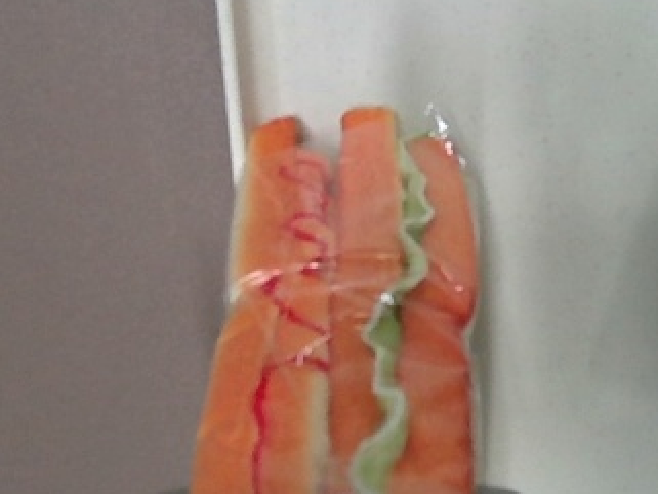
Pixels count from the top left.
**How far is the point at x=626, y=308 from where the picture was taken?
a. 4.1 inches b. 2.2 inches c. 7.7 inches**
c

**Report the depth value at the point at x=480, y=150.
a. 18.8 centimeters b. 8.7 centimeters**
a

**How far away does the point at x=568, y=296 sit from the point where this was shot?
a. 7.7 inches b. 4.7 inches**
a

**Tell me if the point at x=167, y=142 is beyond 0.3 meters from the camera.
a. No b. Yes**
a

